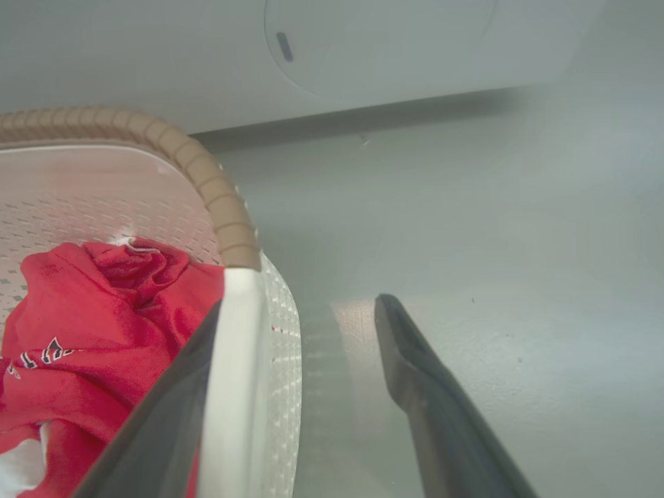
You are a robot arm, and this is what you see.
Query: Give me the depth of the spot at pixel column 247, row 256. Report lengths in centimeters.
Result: 8.4 centimetres
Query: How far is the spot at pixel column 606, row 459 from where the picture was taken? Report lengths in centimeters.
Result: 16.9 centimetres
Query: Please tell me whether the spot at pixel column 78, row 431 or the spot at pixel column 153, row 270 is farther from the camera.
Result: The spot at pixel column 153, row 270
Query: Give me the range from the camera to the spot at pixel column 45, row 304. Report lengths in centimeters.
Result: 16.0 centimetres
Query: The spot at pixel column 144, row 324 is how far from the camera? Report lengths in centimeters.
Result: 17.0 centimetres
